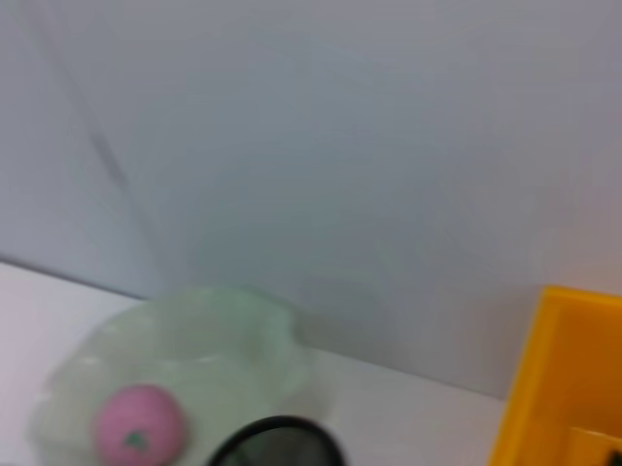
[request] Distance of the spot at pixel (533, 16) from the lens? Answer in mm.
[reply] Around 261 millimeters
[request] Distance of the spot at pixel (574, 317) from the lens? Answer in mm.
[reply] Around 351 millimeters
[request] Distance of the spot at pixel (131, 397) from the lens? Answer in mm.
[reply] Around 445 millimeters
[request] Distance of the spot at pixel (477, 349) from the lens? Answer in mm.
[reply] Around 421 millimeters
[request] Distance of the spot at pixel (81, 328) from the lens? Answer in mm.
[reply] Around 631 millimeters
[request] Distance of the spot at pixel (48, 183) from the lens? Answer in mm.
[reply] Around 584 millimeters
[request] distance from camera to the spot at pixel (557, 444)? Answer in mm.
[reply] Around 379 millimeters
